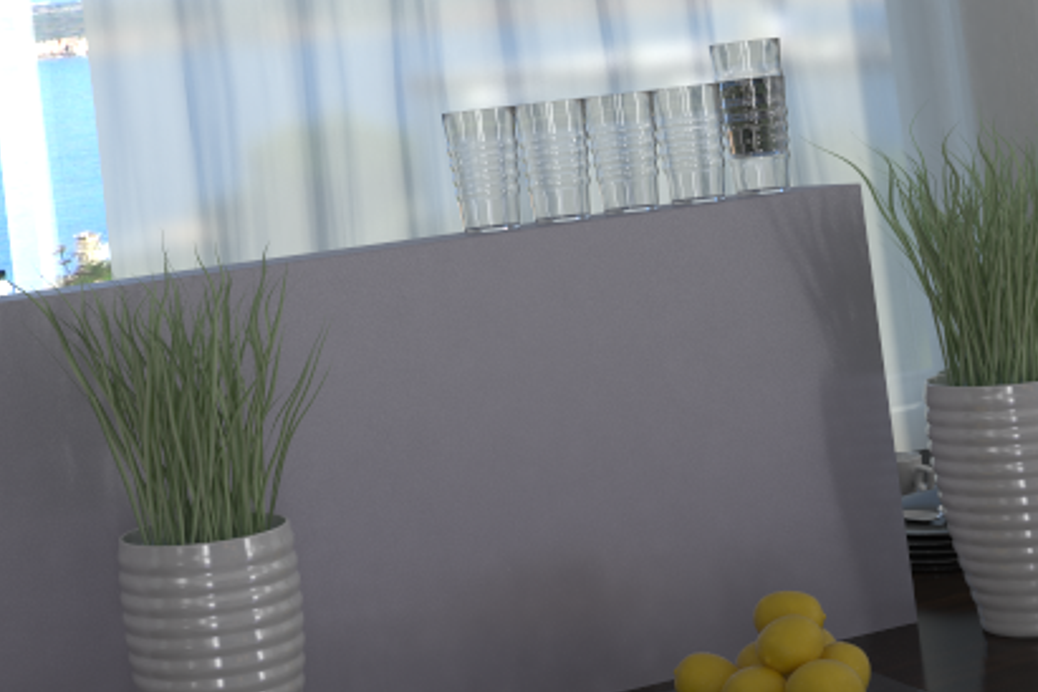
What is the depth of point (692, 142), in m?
2.246
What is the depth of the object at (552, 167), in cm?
221.8
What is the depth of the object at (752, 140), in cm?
231.2
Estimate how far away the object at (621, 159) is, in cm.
224.9
